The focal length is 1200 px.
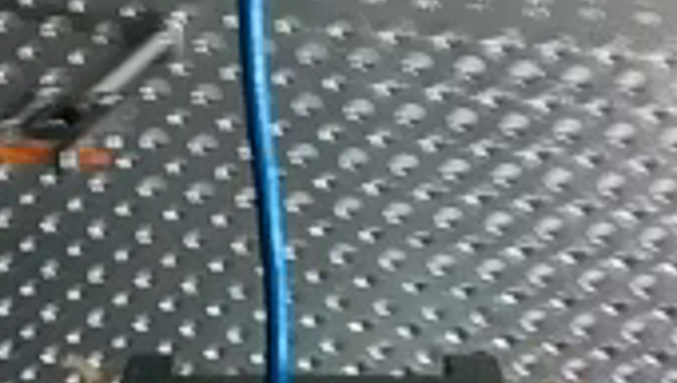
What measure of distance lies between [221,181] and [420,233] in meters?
0.082

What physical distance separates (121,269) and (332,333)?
9.2cm

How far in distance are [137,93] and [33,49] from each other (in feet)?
0.142

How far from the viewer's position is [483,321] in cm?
49.0

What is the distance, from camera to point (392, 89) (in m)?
0.463

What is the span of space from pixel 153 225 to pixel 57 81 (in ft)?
0.224

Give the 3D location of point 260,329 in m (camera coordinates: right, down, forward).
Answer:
(-0.032, 0.057, 0.494)

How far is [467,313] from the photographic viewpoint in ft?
1.601

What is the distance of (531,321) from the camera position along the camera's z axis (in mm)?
488

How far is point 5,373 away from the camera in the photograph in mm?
512

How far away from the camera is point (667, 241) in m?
0.473

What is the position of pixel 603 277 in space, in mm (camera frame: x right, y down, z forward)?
(105, 34, 480)

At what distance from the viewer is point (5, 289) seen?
0.500 m

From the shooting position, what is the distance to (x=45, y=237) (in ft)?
1.612

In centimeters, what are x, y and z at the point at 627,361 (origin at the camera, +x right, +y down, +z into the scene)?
(11.7, 6.9, 48.9)

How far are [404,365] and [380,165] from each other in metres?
0.087

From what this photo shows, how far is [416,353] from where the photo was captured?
19.55 inches
